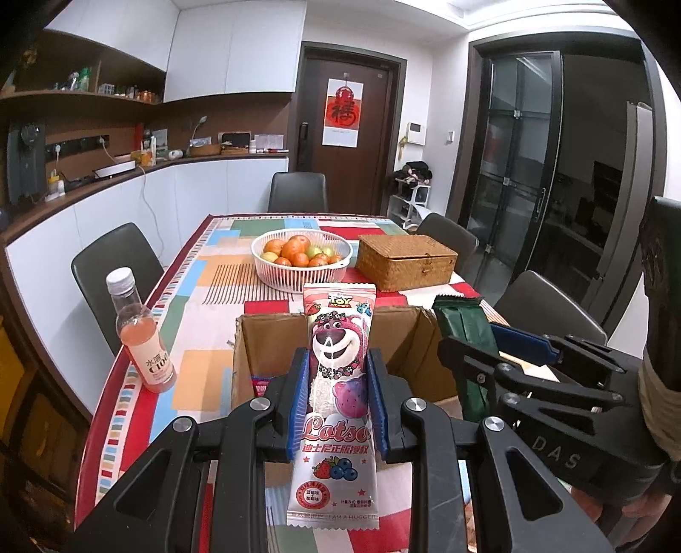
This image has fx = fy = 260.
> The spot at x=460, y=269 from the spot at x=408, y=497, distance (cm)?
About 73.5 cm.
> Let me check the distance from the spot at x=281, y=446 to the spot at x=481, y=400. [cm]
Straight line: 10.9 cm.
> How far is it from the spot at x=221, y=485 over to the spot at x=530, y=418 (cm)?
I'd say 9.4 cm.
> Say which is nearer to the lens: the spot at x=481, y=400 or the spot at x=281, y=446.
The spot at x=281, y=446 is in front.
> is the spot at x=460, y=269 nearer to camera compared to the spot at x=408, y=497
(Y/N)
N
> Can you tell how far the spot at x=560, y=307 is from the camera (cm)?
About 52.1 cm.
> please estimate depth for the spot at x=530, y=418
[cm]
The depth is 6.2 cm.
